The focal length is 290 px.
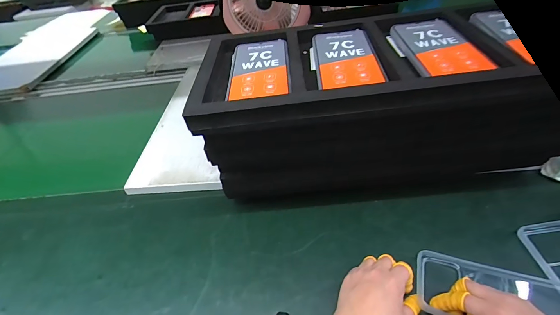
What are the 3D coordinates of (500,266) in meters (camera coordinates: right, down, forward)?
(0.300, 0.148, 0.395)

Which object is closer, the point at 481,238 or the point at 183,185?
the point at 481,238

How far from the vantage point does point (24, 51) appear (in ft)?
3.938

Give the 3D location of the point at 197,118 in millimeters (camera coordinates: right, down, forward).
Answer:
(-89, -42, 315)

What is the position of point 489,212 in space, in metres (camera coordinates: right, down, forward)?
(0.292, 0.076, 0.405)

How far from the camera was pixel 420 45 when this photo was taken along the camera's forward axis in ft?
1.239

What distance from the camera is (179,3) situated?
1138 mm

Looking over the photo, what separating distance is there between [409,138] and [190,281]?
347 mm

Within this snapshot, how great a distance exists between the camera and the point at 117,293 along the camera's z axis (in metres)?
0.401

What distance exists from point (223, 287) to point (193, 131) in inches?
8.52

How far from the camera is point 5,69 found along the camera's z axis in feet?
3.466

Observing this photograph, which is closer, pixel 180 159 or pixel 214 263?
pixel 214 263

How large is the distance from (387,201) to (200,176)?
312mm

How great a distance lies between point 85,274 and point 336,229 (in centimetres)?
37.6

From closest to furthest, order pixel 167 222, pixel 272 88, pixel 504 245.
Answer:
pixel 272 88 → pixel 504 245 → pixel 167 222

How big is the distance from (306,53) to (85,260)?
0.459 meters

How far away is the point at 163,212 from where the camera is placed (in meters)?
0.488

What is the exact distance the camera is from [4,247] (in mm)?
478

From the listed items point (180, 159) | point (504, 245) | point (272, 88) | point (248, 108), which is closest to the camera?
point (248, 108)

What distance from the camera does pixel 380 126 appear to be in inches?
13.13

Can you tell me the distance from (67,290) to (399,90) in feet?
1.675

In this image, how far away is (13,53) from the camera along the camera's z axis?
1168 millimetres

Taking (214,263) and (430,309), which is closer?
(430,309)
